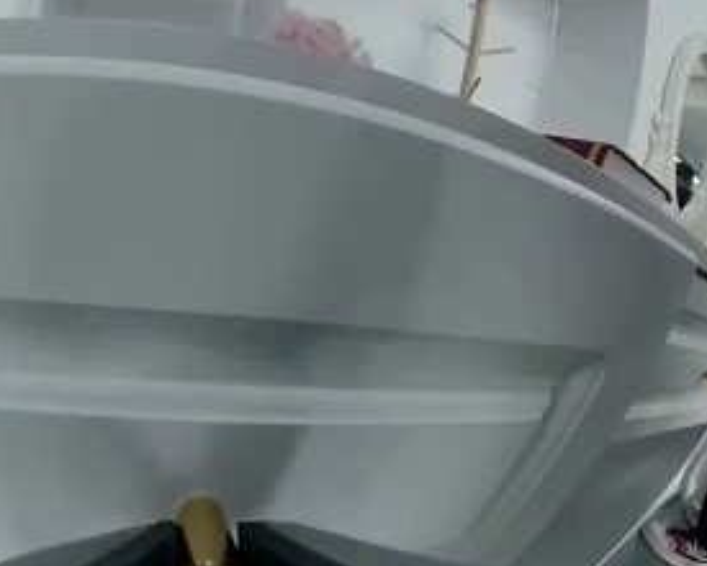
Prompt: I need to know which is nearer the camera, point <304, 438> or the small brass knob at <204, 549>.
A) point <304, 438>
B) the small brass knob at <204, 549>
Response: B) the small brass knob at <204, 549>

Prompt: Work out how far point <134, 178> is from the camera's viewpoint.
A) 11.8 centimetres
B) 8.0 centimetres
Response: B) 8.0 centimetres

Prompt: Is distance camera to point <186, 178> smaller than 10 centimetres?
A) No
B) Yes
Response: B) Yes

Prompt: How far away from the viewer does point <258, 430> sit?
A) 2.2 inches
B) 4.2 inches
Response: B) 4.2 inches

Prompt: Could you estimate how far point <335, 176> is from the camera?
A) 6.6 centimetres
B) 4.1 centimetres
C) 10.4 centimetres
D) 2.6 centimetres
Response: C) 10.4 centimetres

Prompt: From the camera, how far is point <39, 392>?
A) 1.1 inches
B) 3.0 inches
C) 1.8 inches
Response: B) 3.0 inches

